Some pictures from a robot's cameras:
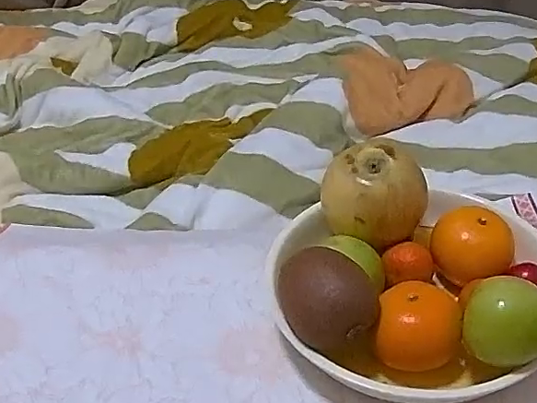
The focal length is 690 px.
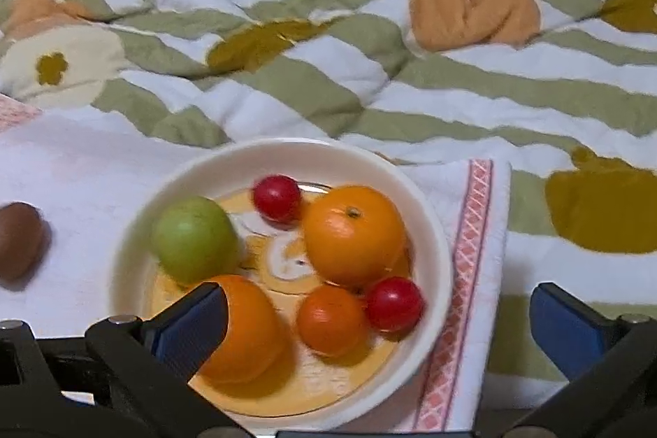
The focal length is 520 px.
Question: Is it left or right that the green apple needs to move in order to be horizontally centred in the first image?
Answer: left

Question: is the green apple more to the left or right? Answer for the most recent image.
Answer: left

